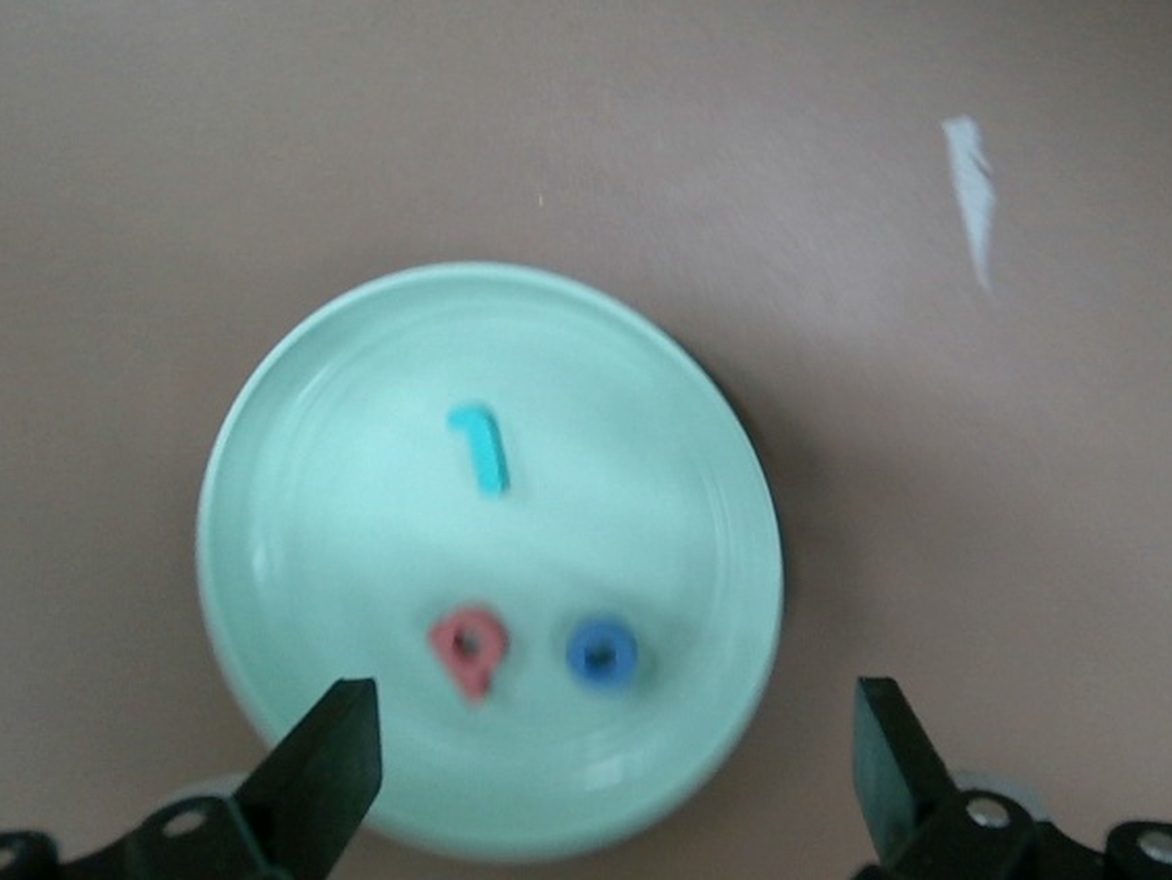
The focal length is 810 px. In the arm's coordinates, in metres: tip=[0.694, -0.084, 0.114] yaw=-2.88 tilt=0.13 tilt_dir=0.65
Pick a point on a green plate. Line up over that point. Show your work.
Green plate: at (312, 486)
Spot straight below the gripper: (679, 529)
Error right in the image: about -0.131 m
Error up in the image: about 0.013 m
Image right, in the arm's axes = (cos(yaw), sin(yaw)) = (cos(-2.88), sin(-2.88)) = (-0.966, -0.259)
Image up, in the arm's axes = (-sin(yaw), cos(yaw)) = (0.259, -0.966)
Move = error right * image right + error up * image up = -0.131 * (-0.966, -0.259) + 0.013 * (0.259, -0.966) = (0.130, 0.021) m
Goal = tip + move = (0.694, -0.084) + (0.130, 0.021) = (0.824, -0.063) m
Length of the move = sqrt(0.130^2 + 0.021^2) = 0.132 m
Already lined up (within 0.02 m)? 0.132 >= 0.02, so no
